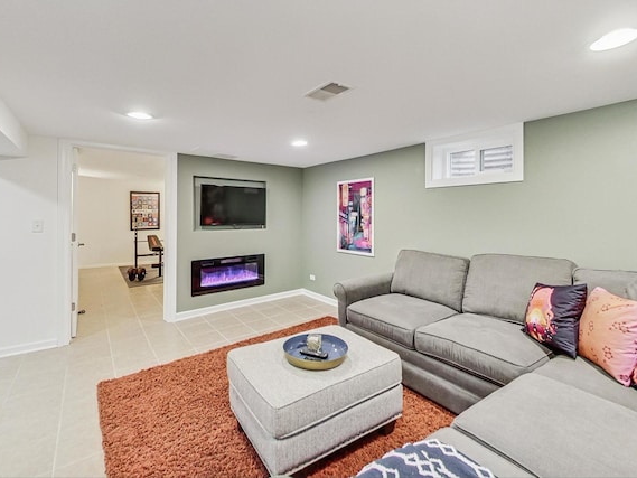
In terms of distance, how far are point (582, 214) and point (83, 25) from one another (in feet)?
11.1

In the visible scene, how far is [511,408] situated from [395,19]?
1744 mm

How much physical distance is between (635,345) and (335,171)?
369 cm

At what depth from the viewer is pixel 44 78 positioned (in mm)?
1774

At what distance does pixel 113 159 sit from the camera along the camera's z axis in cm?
481

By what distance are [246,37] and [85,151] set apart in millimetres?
4061

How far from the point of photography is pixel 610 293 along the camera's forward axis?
1938 millimetres

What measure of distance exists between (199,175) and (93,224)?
17.3ft

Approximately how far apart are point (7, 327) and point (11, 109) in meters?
2.08

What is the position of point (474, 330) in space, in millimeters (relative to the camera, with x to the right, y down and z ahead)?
(1100, 652, 2248)

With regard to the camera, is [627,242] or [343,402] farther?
[627,242]

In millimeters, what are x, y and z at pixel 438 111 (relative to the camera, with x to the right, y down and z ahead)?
(942, -1008, 2492)

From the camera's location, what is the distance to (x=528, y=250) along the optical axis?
2.80m

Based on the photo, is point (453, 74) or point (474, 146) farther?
point (474, 146)

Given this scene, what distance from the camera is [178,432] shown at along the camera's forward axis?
6.21ft

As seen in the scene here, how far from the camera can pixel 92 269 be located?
7.39 metres

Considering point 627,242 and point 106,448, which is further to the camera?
point 627,242

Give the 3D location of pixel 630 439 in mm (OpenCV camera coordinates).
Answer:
(1143, 735, 1184)

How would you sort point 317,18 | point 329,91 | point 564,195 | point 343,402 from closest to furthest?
point 317,18
point 343,402
point 329,91
point 564,195

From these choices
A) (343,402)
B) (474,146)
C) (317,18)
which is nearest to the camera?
(317,18)

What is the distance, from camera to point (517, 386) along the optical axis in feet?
5.11

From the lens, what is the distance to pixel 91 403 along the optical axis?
7.17 feet

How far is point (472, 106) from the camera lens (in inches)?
94.3
